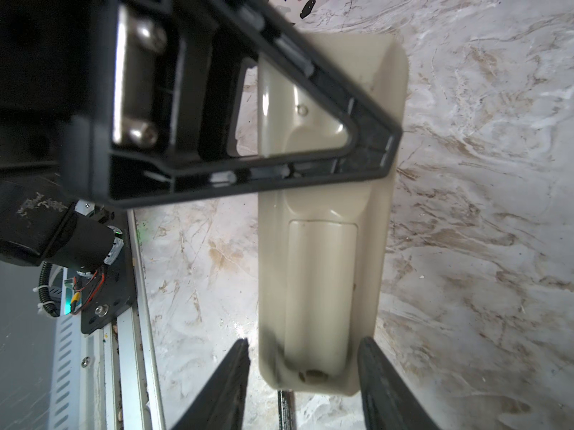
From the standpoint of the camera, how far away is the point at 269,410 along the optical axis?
8.14 inches

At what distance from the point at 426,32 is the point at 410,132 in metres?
0.20

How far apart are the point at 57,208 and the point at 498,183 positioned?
1.512 ft

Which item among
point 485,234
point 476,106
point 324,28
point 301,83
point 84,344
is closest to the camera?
point 301,83

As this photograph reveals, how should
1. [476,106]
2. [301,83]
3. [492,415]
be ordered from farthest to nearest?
1. [476,106]
2. [492,415]
3. [301,83]

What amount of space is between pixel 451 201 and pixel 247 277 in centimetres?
22.6

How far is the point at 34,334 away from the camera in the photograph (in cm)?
34.7

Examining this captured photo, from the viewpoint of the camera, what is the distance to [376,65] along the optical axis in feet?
0.23

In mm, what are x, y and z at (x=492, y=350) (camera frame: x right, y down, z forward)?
(153, 94, 169)

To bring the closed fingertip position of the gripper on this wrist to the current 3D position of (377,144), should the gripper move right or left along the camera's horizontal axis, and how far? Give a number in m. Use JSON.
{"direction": "right", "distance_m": 0.020}

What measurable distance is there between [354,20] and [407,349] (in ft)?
1.67

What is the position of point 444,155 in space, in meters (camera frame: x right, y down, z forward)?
(0.174, -0.061, 0.253)

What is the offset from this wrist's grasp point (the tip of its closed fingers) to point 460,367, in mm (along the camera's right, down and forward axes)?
(124, 57, 77)

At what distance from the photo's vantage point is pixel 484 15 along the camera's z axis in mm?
330

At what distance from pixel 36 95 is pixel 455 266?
258mm

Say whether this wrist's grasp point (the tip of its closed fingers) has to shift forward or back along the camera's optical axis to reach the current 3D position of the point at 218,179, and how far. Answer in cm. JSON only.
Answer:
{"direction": "back", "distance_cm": 2.5}

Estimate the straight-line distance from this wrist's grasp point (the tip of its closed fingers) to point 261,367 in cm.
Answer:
2.4

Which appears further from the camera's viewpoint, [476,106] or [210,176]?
[476,106]

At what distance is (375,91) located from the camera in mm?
69

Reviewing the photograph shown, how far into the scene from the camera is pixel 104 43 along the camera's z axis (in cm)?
5.5

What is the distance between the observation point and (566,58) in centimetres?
25.3

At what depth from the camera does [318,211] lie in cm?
8.0

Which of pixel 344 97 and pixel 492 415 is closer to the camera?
pixel 344 97

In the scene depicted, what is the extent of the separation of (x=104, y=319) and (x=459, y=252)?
39.5 cm

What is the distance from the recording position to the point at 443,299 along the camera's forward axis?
0.641ft

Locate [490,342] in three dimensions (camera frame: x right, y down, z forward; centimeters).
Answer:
(15.3, 9.0, 17.2)

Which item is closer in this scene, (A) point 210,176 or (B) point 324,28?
(A) point 210,176
